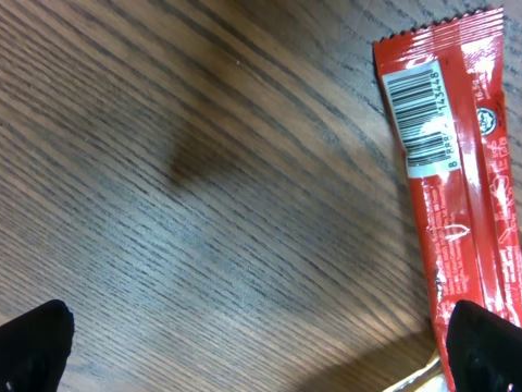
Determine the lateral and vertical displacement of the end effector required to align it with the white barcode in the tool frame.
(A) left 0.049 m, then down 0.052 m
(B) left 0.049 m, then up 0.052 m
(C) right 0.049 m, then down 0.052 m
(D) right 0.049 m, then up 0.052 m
D

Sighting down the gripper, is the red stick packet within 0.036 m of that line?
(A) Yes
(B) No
B

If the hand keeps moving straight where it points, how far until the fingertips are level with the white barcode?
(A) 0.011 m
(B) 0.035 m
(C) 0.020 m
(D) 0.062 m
B

